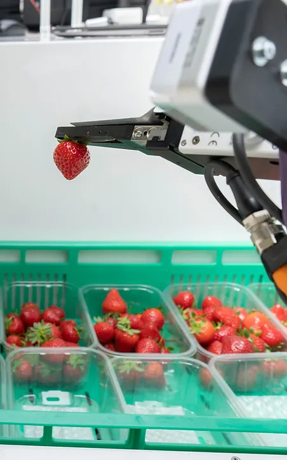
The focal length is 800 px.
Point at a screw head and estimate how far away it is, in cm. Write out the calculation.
Pixel: (263, 51)
Edge pixels: (260, 67), (265, 37)
Apparent size = √((265 − 260)² + (67 − 37)²) = 30 px
True size ≈ 1.5 cm
Distance from the camera = focal length × true size / apparent size = 800 × 1.5 / 30 = 40.0 cm
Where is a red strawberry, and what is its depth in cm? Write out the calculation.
Pixel: (71, 159)
Edge pixels: (68, 140), (74, 178)
Apparent size = √((74 − 68)² + (178 − 140)²) = 38 px
True size ≈ 3.5 cm
Distance from the camera = focal length × true size / apparent size = 800 × 3.5 / 38 = 73.7 cm
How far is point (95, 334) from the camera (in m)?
0.95
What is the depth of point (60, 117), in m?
1.02
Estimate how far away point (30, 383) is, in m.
0.89
